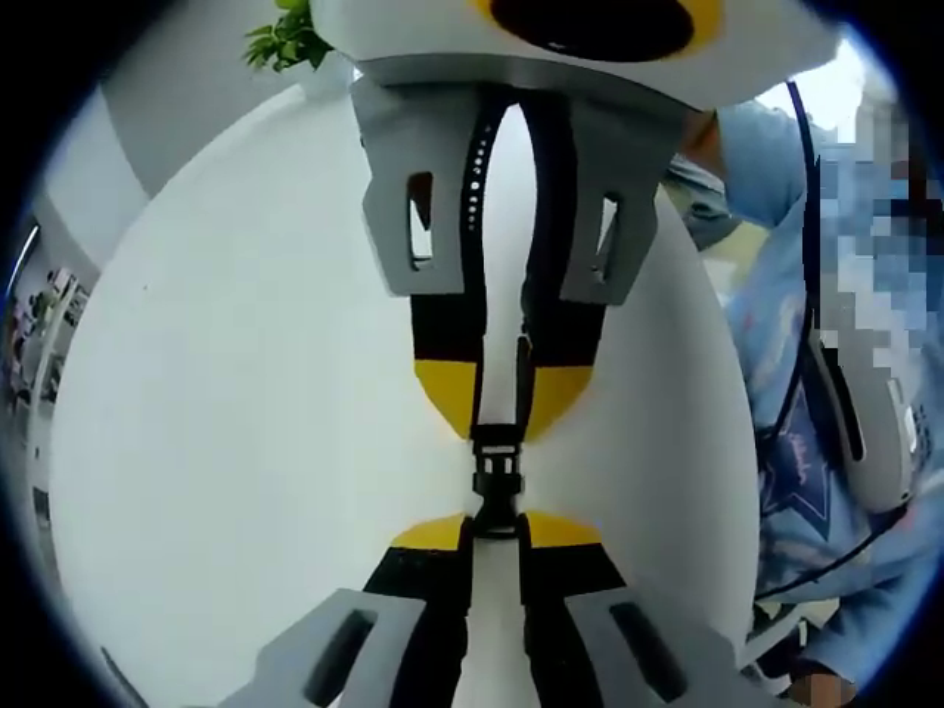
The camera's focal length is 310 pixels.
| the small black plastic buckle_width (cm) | 1.9 |
